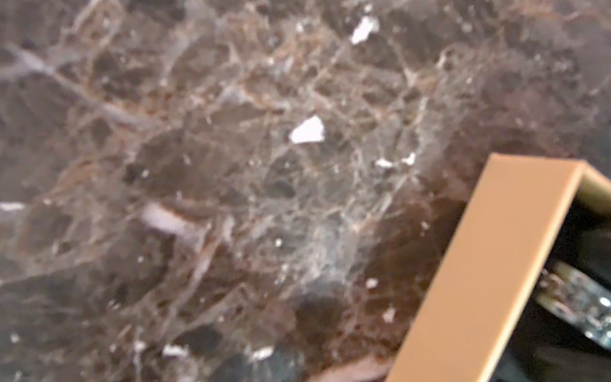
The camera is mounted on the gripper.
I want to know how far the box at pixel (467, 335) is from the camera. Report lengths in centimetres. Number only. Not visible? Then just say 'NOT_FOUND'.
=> 8.7
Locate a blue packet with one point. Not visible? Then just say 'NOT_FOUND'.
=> NOT_FOUND
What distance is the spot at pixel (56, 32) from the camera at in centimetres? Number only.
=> 8.4
